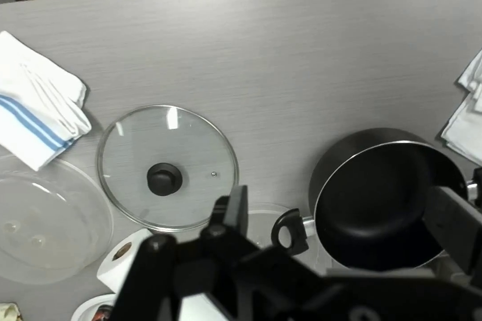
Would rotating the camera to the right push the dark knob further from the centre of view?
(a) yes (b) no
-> a
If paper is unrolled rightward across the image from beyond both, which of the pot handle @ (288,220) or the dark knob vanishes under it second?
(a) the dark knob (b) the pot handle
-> b
